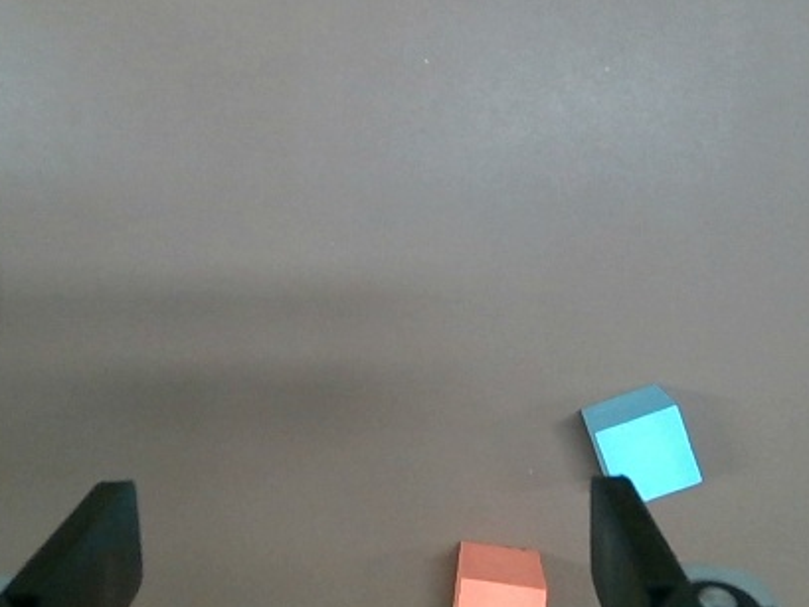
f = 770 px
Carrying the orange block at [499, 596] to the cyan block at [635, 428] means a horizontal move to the right in the frame.
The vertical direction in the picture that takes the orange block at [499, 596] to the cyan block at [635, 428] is up.
